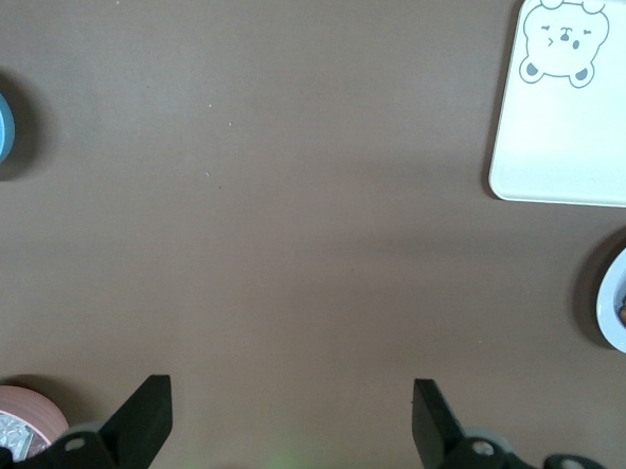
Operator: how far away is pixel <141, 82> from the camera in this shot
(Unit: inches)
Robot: about 19.7 inches
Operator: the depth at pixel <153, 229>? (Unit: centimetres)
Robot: about 54.9 centimetres
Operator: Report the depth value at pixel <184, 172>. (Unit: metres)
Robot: about 0.533 metres
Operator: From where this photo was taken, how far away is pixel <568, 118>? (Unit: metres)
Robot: about 0.551 metres
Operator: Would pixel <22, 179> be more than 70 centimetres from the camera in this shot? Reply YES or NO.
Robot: NO
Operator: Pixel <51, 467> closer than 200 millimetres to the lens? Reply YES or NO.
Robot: YES
